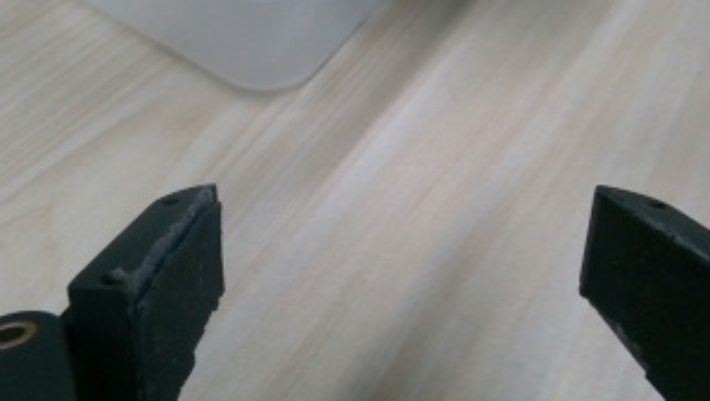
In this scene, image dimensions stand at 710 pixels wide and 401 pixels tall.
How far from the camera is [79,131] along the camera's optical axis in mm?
168

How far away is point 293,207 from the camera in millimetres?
160

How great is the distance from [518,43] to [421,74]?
0.043 metres

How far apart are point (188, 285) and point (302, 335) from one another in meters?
0.070

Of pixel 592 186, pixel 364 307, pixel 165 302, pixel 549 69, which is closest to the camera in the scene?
pixel 165 302

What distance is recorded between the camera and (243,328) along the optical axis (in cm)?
14.3

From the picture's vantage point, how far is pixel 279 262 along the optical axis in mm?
152

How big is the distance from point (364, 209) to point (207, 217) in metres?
0.081

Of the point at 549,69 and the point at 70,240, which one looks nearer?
the point at 70,240

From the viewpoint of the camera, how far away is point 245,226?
15.7 centimetres

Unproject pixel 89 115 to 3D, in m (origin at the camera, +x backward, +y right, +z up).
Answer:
(-0.171, -0.089, 0.029)

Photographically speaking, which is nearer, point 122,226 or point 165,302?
point 165,302

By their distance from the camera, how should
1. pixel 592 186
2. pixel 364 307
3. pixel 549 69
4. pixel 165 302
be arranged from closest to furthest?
pixel 165 302 → pixel 364 307 → pixel 592 186 → pixel 549 69

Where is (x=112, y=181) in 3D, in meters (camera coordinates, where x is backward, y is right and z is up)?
(-0.161, -0.075, 0.006)

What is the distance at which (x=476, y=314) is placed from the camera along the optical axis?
14.8 cm

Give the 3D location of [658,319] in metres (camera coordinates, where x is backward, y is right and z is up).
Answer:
(-0.077, 0.045, -0.018)

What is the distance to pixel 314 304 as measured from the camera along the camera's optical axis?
14.7 cm

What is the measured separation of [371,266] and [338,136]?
4.7 cm

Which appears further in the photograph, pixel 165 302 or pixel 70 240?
pixel 70 240

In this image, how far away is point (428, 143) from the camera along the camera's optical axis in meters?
0.174

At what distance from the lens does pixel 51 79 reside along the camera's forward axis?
17.7cm

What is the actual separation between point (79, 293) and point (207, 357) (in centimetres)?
8.2

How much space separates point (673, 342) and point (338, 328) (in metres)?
0.088
